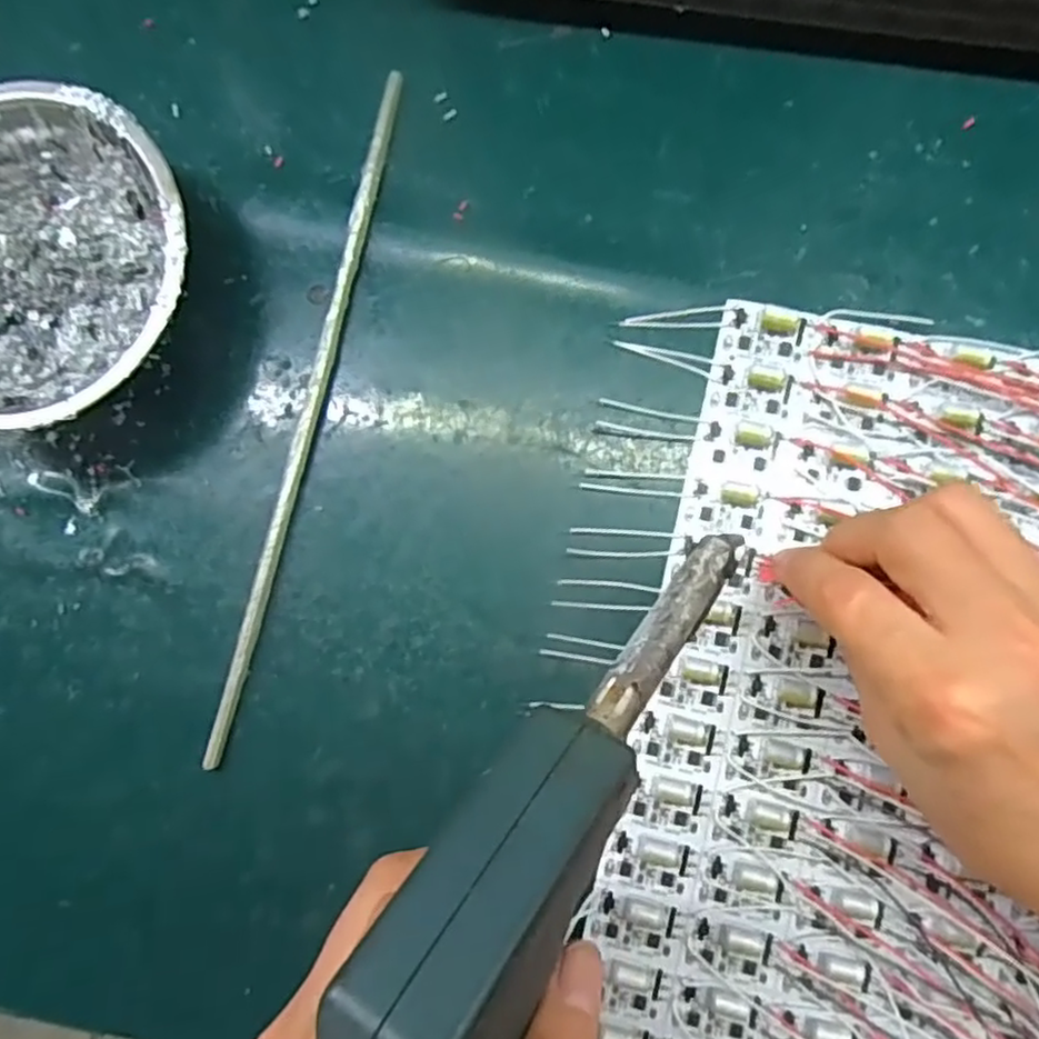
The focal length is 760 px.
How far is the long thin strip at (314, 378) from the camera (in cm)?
29.4
